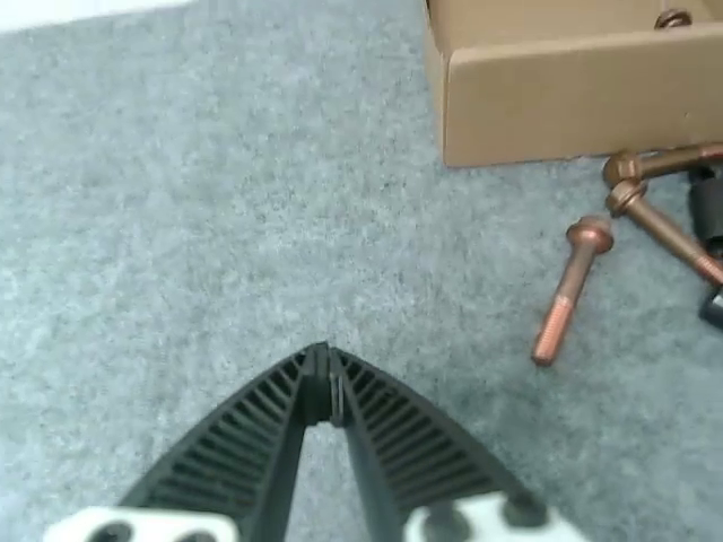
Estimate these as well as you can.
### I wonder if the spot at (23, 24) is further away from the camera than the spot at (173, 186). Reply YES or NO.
YES

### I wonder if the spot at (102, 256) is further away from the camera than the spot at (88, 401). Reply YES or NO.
YES

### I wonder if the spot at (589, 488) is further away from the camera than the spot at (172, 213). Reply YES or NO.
NO

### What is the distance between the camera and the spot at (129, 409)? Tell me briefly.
About 23 centimeters.

